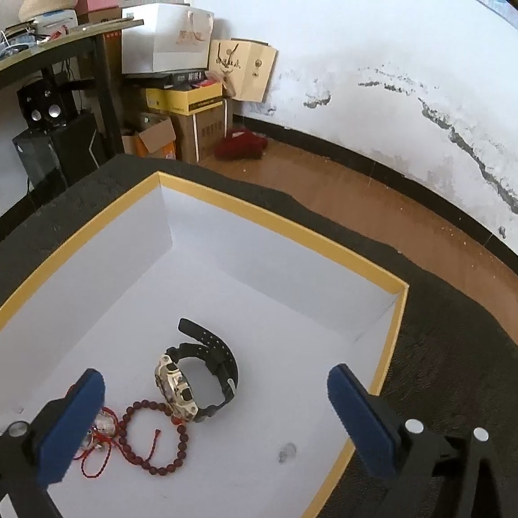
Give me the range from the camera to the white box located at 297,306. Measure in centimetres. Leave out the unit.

27.0

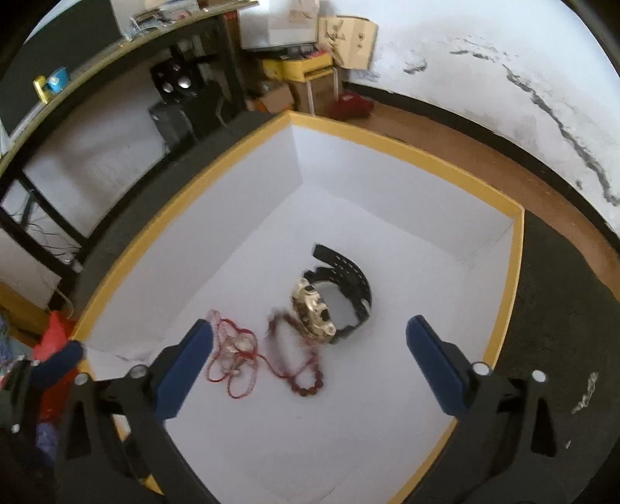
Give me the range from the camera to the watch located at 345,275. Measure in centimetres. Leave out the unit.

21.3

